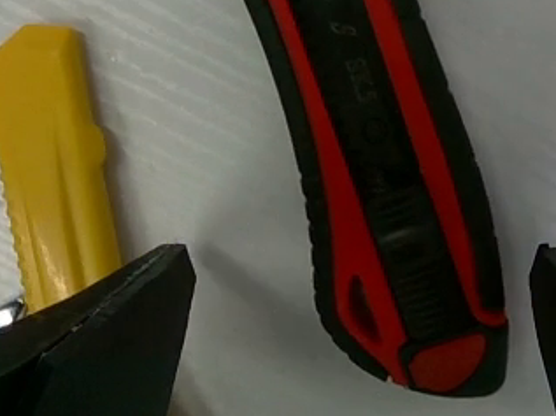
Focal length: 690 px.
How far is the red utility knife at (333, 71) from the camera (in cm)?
13.4
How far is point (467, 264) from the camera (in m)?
0.140
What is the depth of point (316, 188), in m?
0.140
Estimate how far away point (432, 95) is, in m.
0.136
